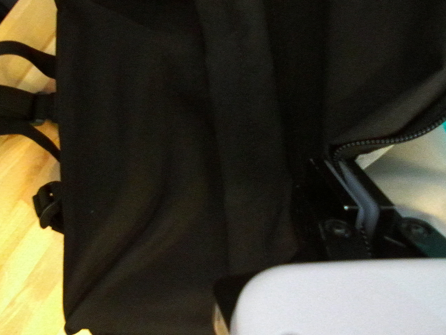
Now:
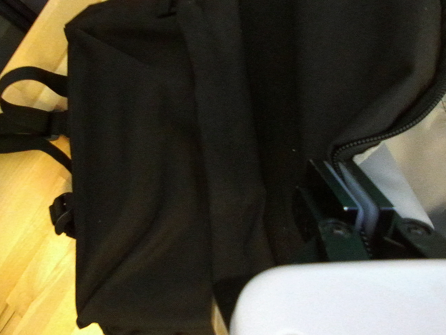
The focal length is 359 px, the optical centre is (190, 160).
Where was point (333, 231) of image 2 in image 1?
on the gripper
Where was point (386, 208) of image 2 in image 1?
on the gripper
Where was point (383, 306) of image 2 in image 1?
on the gripper
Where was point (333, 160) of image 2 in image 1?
on the gripper
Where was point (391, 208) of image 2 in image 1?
on the gripper
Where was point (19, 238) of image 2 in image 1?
out of view
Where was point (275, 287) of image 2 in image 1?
on the gripper
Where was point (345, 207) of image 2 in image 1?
on the gripper
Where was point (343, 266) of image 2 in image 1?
on the gripper
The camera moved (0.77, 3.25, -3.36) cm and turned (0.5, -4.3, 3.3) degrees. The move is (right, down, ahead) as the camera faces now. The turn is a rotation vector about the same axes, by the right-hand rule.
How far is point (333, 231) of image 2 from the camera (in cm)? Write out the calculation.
Match in image 1: it moves with the camera, so can't triangulate
Depth by eye ≈ 11.4 cm
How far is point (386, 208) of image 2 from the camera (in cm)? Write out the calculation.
Match in image 1: it moves with the camera, so can't triangulate
Depth by eye ≈ 11.9 cm
